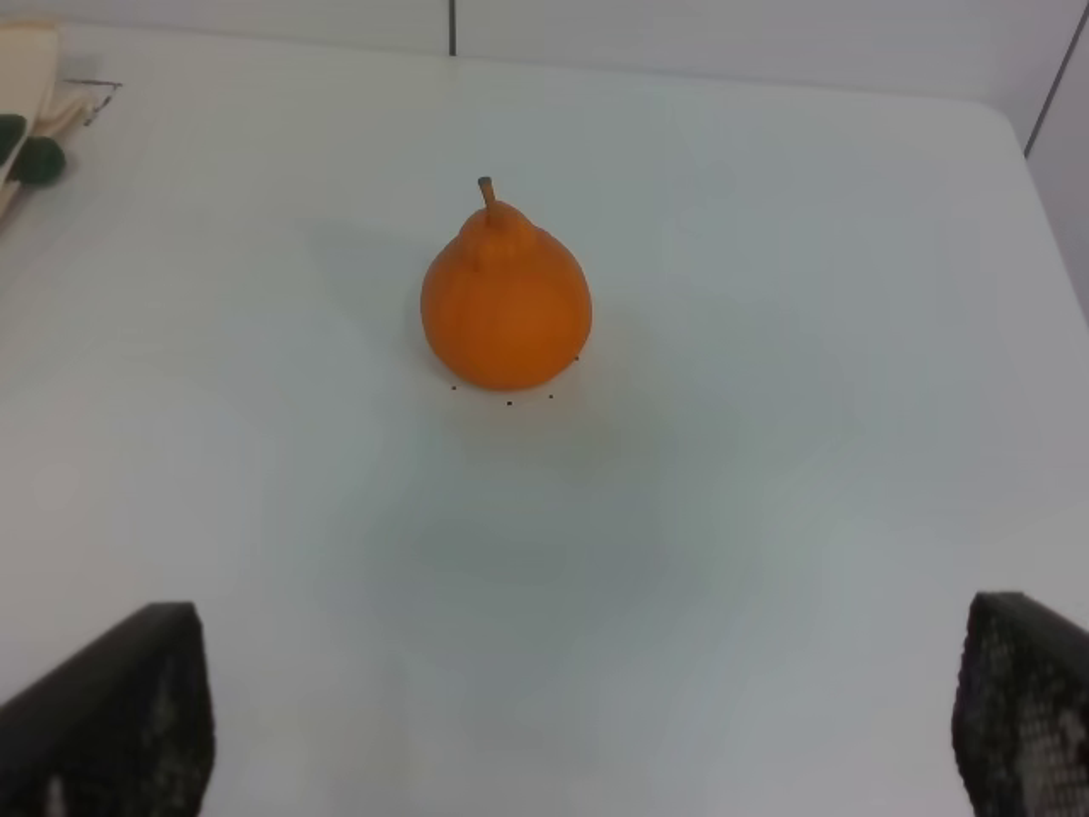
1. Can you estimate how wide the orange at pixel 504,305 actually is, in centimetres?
I'd put it at 7.5 centimetres.
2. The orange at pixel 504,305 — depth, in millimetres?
The depth is 420 millimetres.
